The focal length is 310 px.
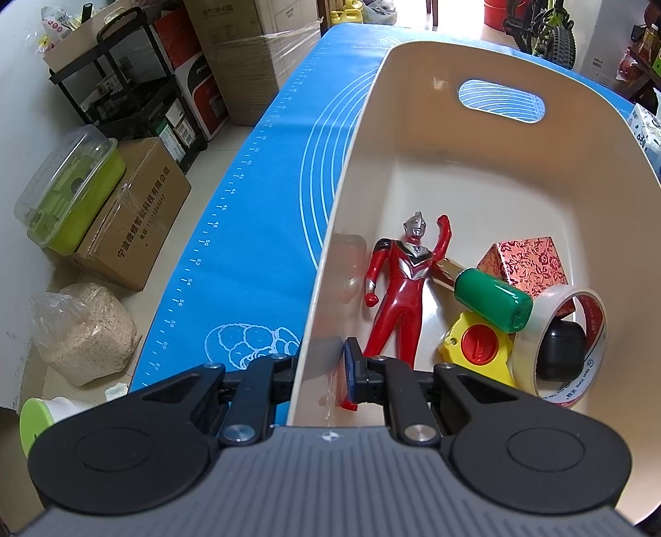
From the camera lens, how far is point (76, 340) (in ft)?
1.820

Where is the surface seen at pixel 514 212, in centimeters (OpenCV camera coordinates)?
(16.4, -5.2, 23.7)

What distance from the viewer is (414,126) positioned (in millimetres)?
248

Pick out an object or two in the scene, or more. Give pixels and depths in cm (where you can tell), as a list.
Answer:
- sack [83,331]: 56.7 cm
- green container [70,194]
- tape roll [529,344]: 14.9 cm
- yellow tape measure [479,347]: 17.0 cm
- cream bin [351,165]: 12.8 cm
- red patterned box [527,262]: 17.5 cm

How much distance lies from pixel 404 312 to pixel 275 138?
0.232 meters

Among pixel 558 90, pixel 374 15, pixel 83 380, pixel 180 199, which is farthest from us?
pixel 374 15

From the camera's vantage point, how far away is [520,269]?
174mm

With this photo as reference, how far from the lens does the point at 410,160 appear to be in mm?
266

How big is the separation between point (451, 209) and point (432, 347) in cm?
12.0

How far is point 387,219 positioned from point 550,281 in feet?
0.439

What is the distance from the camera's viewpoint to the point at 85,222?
0.582 metres

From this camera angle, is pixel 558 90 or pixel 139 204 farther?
pixel 139 204

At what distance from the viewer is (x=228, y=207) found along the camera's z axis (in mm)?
271

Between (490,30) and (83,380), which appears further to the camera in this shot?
(490,30)

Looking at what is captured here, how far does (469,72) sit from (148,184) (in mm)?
822

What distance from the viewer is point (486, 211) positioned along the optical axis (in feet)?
0.787

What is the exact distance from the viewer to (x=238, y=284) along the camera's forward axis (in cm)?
23.6

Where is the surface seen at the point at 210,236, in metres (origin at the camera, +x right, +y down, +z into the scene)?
(-0.108, -0.030, 0.259)
